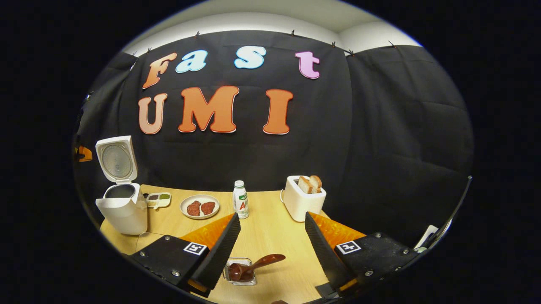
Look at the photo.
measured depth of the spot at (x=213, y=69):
63 centimeters
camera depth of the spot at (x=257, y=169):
85 centimeters
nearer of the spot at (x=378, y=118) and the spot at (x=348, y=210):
the spot at (x=378, y=118)
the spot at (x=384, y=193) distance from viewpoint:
57 centimeters
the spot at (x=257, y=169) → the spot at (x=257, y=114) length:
39 centimeters
